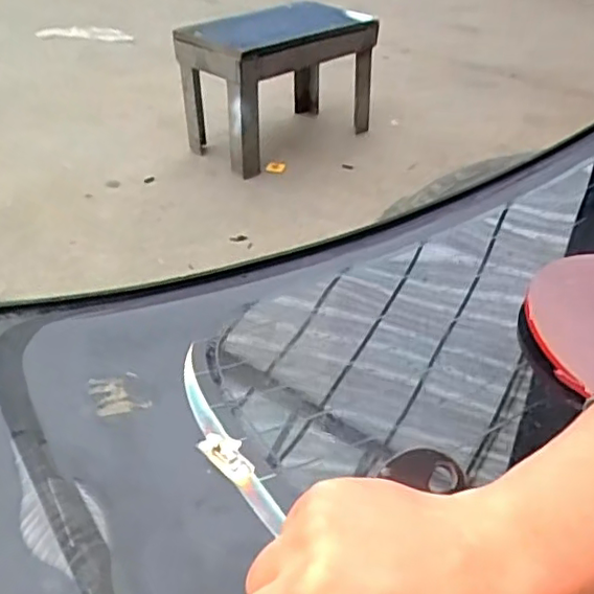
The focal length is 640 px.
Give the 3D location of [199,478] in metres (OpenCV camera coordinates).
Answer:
(-0.048, 0.090, 0.316)

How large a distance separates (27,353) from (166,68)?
120.1 centimetres

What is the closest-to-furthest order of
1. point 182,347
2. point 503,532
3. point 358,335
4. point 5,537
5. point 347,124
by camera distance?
1. point 503,532
2. point 5,537
3. point 182,347
4. point 358,335
5. point 347,124

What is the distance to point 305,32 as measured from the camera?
1.07 metres

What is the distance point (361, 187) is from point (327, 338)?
0.67m

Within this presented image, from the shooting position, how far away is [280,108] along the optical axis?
51.74 inches

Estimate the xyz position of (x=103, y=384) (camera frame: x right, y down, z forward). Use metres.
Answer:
(-0.108, 0.049, 0.355)

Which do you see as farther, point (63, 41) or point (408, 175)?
point (63, 41)

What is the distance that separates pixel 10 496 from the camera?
0.917 ft

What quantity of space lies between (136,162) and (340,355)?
779 millimetres

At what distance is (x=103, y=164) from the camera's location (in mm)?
1076

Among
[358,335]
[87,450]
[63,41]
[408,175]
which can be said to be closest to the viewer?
[87,450]

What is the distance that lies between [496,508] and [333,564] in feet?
0.22

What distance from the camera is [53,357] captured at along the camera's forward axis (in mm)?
364

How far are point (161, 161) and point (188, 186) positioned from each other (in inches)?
3.73

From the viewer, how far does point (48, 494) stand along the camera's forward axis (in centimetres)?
28.6

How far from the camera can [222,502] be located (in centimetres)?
30.5

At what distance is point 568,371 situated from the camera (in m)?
0.41

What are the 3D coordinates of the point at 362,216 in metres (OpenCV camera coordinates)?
(0.103, -0.126, 1.016)

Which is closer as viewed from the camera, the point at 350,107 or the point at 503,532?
the point at 503,532

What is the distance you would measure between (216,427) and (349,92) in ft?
3.26

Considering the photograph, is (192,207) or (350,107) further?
(350,107)

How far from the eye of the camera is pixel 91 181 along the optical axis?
1.05m
